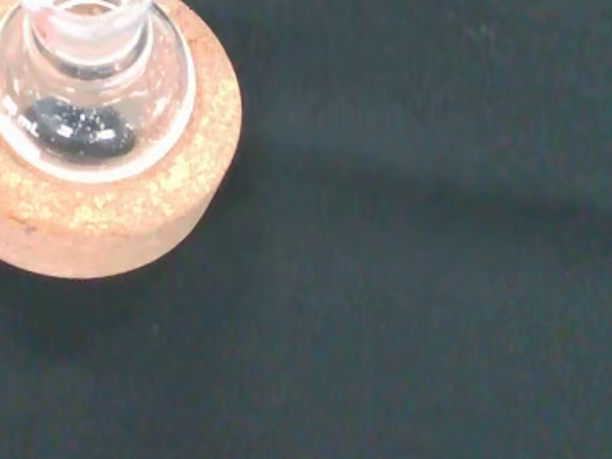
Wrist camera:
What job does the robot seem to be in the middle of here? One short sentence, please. It isn't clear from this one photo, but it may be about to handle the glassware.
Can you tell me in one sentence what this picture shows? A clear, rounded glass flask sits on a tan, cork-like ring in the upper left corner, with a plain dark surface filling the rest of the view.
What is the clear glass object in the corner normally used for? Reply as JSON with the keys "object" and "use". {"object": "round glass flask", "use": "holding, mixing or heating liquids in a lab"}
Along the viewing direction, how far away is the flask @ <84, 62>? 22.3 centimeters or so.
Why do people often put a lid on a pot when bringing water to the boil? To trap heat so it boils faster
